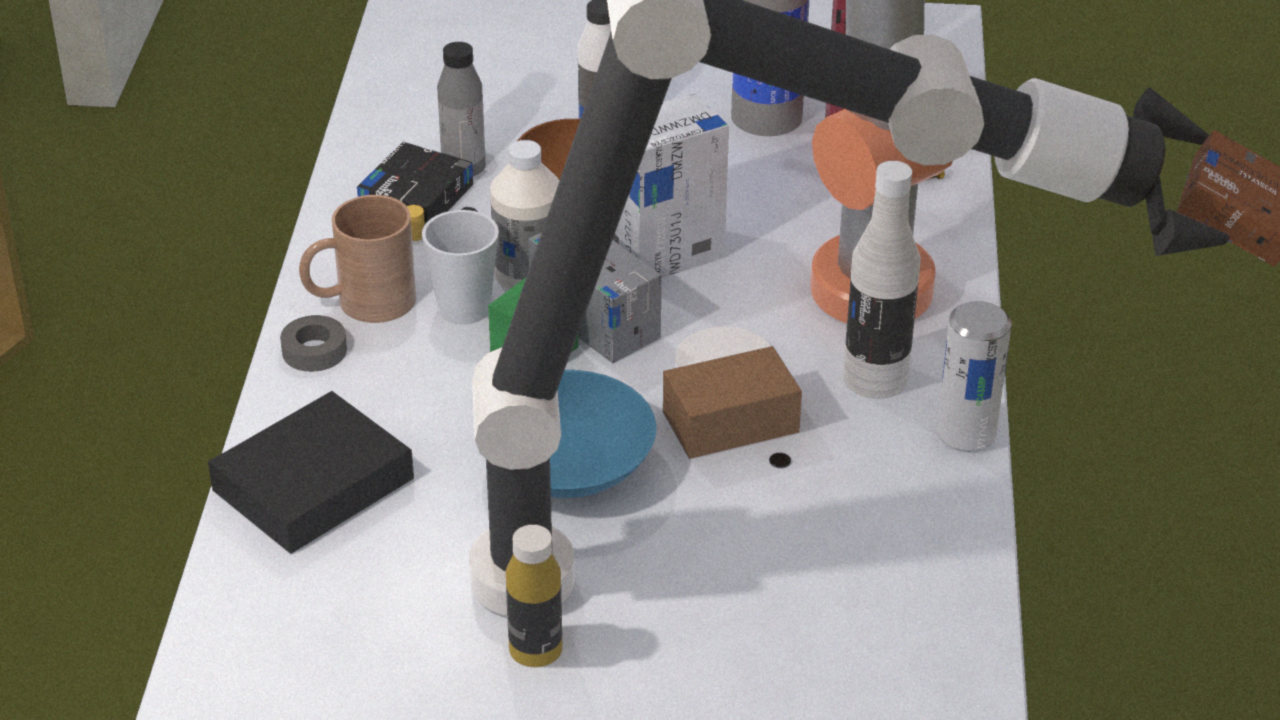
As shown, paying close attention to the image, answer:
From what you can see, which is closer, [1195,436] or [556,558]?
[556,558]

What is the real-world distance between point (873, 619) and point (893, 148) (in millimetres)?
440

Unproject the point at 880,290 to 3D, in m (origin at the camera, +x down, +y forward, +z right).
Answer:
(-0.061, 2.051, 0.211)

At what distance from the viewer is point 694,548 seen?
1.98 meters

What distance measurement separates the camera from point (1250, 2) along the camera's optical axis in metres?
4.18

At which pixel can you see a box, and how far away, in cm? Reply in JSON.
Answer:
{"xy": [679, 190], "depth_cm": 221.0}

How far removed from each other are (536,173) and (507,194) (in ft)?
0.11

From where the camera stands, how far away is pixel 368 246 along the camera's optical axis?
215.3 cm

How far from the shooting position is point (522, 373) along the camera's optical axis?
1.77 metres

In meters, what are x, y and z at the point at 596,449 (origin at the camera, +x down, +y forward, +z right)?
(0.079, 2.068, -0.038)

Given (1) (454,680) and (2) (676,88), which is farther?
(2) (676,88)

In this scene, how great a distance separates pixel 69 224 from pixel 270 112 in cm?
41.8

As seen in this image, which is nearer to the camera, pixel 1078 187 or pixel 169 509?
pixel 1078 187

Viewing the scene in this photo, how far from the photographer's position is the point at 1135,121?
170.7cm

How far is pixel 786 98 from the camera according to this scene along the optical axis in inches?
95.67

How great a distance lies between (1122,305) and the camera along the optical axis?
350.4cm

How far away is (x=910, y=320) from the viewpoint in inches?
82.16

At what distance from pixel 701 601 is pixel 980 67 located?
2.878 ft
